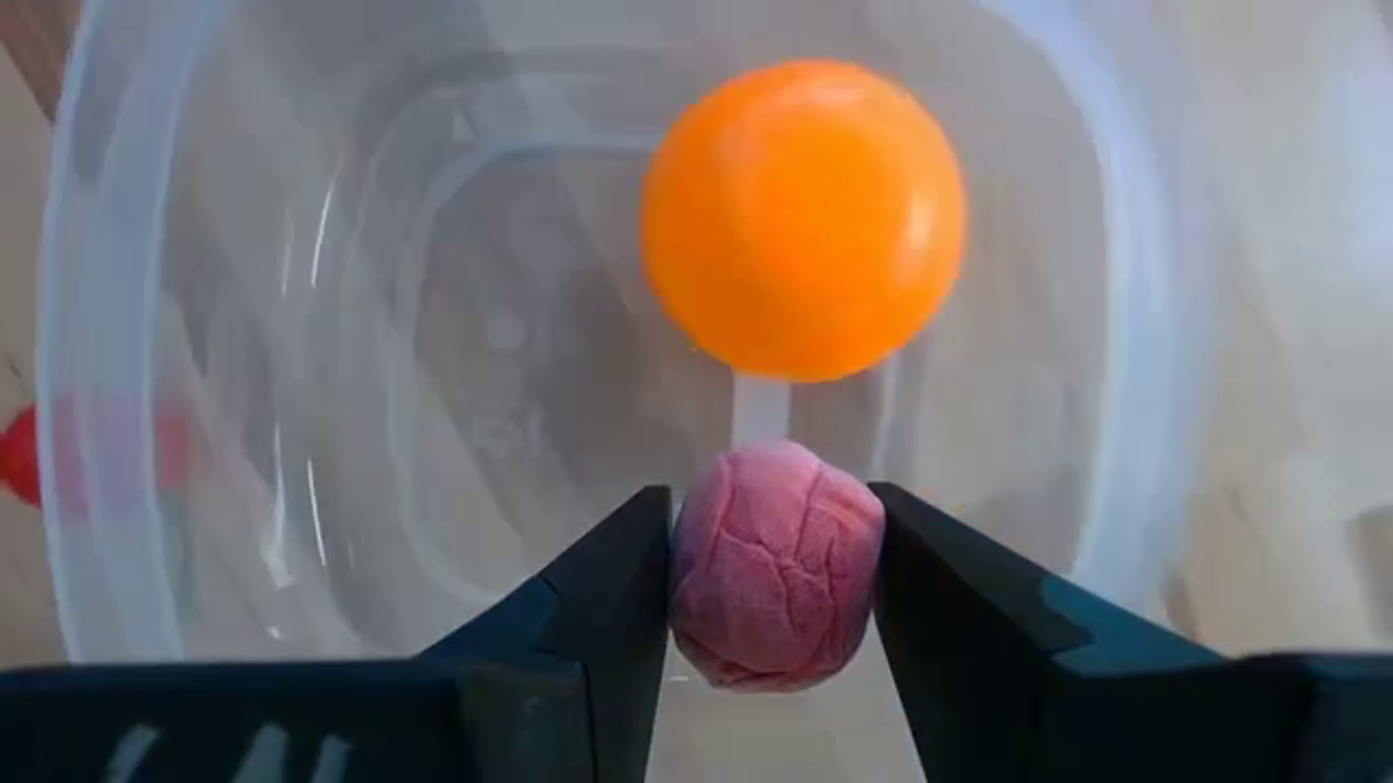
If the gripper fingers can only open to 9 cm, is the orange ball at pixel (804, 214) too wide to fit between them?
(1) No
(2) Yes
(1) No

In the photo, is the orange ball at pixel (804, 214) right or left of the tupperware at pixel (196, 327)?
(1) right
(2) left
(1) right

